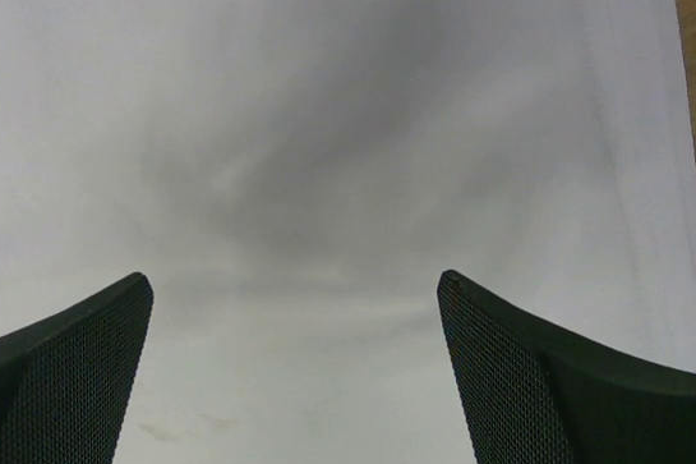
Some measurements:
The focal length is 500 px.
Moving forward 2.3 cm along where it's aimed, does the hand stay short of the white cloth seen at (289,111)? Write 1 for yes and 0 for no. 1
